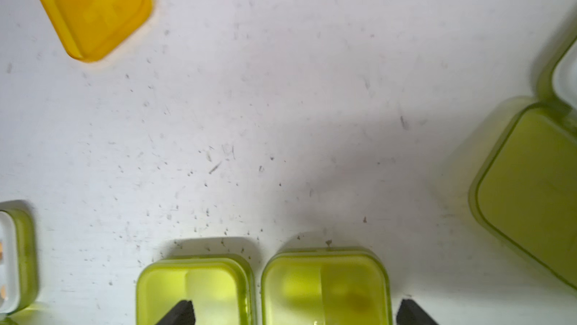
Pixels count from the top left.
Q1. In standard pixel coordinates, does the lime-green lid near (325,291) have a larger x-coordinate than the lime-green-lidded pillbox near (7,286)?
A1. Yes

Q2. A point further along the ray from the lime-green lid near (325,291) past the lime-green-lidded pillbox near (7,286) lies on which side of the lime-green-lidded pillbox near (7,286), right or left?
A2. Left

